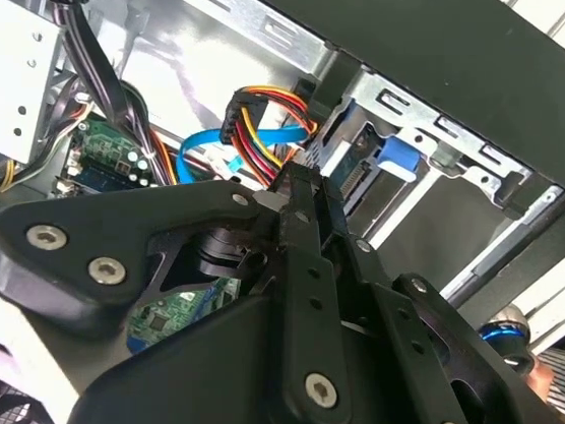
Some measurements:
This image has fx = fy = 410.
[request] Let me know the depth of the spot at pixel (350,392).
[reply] The camera is 65 mm from the spot at pixel (350,392).
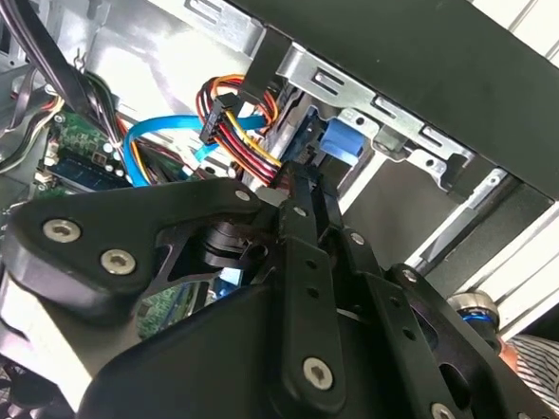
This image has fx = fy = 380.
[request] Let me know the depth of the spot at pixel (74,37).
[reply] The camera is 224 mm from the spot at pixel (74,37).
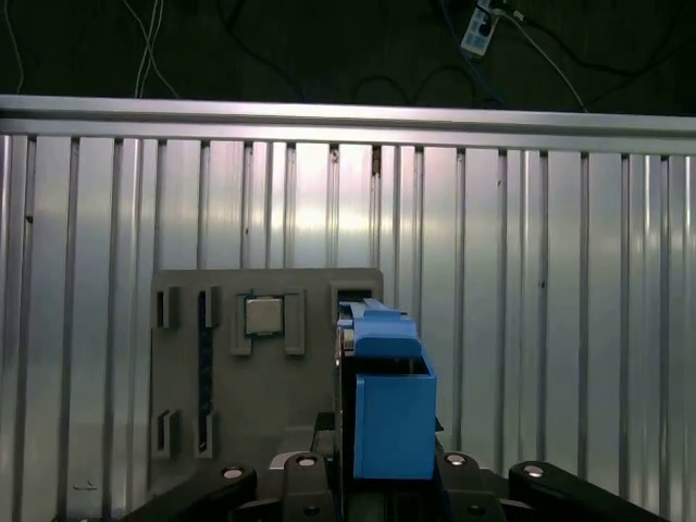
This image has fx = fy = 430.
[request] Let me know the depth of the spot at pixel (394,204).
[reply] The camera is 406 mm from the spot at pixel (394,204).
